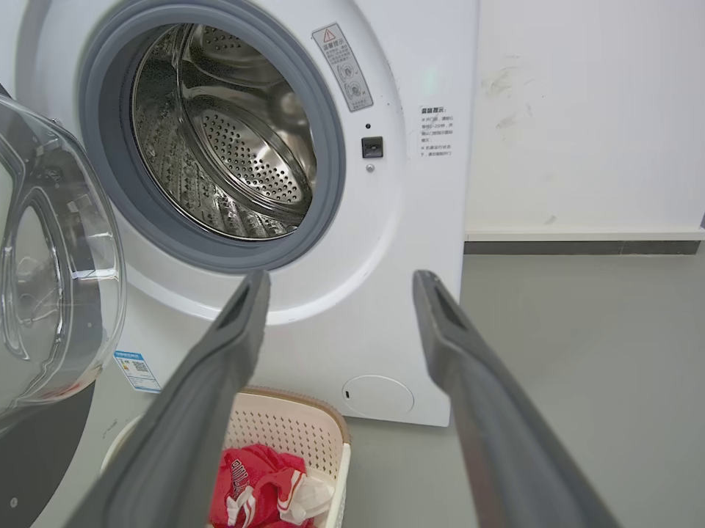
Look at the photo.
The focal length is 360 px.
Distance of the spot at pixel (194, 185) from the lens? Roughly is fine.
75 centimeters
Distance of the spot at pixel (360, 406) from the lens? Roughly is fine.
61 centimeters
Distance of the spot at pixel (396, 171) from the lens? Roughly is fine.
40 centimeters
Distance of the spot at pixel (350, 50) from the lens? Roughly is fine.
35 centimeters
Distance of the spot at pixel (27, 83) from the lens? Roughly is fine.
41 centimeters
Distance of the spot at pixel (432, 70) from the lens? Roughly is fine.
33 centimeters
